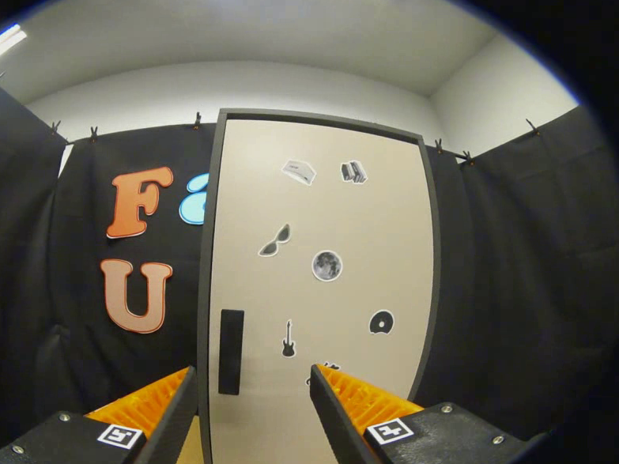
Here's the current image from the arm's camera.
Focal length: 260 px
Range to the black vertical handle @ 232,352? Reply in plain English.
About 28.6 centimeters.
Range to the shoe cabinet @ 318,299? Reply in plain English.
About 34.3 centimeters.
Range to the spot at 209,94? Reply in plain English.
About 119.3 centimeters.
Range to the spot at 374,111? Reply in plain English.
About 140.6 centimeters.
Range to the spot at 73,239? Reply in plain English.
About 70.5 centimeters.
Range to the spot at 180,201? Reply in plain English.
About 83.5 centimeters.
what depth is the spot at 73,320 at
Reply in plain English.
Its depth is about 62.3 centimeters.
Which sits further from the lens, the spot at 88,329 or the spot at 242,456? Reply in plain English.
The spot at 88,329 lies farther out.
